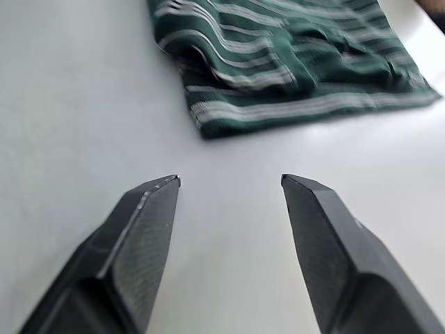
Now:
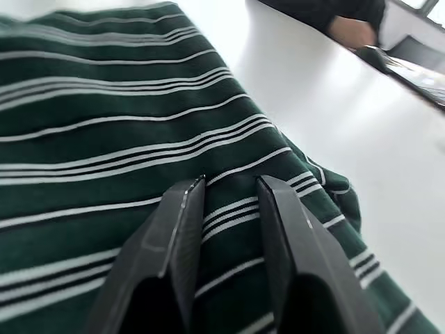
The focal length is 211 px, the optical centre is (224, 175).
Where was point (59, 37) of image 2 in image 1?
out of view
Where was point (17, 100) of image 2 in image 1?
out of view
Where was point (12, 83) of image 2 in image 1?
out of view
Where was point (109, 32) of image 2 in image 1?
out of view
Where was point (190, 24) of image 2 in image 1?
out of view
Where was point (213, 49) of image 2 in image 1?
out of view
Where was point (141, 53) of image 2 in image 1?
out of view
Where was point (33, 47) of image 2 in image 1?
out of view
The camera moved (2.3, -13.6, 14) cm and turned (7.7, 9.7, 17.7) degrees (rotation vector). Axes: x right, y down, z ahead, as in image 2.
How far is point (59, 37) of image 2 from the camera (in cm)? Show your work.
Match in image 1: out of view, so can't triangulate
Depth by eye: about 12.2 cm
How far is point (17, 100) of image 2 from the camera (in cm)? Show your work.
Match in image 1: out of view, so can't triangulate
Depth by eye: about 9.2 cm
